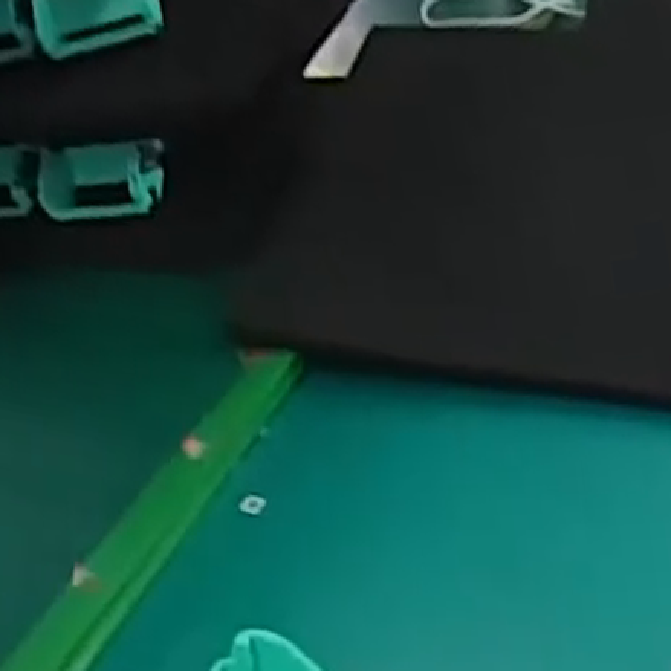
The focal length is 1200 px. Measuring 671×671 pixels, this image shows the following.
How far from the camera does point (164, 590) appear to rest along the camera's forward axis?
0.505 meters

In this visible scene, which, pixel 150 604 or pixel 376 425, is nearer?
pixel 150 604

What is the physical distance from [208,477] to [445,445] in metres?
0.111

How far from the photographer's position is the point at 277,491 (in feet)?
1.826

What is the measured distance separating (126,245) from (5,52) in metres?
0.127

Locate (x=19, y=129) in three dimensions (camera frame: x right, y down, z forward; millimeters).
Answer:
(-184, -120, 719)

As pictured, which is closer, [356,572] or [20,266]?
[356,572]

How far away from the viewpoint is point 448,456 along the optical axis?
0.560m

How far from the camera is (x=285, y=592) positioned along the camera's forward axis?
0.530 meters

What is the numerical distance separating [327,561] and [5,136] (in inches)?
13.33

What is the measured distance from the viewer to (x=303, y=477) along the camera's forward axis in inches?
22.11

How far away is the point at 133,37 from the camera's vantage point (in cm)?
67.6

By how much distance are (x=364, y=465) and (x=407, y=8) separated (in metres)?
0.594

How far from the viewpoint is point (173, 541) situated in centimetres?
51.4

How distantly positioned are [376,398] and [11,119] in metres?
0.288

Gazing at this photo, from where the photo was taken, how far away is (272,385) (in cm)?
60.1

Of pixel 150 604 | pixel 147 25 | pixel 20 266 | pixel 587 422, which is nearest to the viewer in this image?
pixel 150 604

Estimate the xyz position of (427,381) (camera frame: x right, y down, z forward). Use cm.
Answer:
(4.6, 2.3, 59.3)

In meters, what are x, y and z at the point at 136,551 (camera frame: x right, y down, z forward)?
(-0.084, 0.091, 0.511)

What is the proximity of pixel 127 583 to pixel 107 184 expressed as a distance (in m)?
0.312

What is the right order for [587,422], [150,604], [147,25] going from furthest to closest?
[147,25]
[587,422]
[150,604]

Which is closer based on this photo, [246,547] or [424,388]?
[246,547]

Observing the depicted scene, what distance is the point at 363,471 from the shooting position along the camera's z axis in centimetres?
56.4
